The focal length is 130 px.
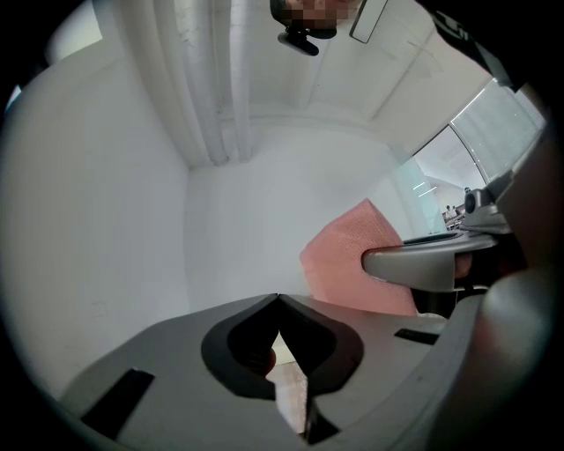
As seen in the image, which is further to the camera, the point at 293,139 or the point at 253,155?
the point at 293,139

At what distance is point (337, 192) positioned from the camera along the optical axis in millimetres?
1142

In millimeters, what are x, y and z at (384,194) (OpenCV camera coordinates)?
(1157, -351, 1265)

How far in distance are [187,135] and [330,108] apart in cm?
220.7

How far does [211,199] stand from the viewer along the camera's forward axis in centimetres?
94.0

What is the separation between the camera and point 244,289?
794mm

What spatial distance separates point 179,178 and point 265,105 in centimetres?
158.9

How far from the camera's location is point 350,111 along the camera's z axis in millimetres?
1818

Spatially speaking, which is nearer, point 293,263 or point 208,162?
point 293,263

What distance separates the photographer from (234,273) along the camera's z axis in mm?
815

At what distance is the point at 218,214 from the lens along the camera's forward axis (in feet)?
3.000

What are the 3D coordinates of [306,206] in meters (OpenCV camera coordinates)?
(0.192, -0.150, 1.045)

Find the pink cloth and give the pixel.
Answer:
[348,260]

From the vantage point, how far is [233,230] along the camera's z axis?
899 mm

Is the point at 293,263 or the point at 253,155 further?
the point at 253,155

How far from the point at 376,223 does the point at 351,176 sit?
4.591 feet

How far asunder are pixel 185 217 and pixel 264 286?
766 mm

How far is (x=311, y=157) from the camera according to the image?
1.240m
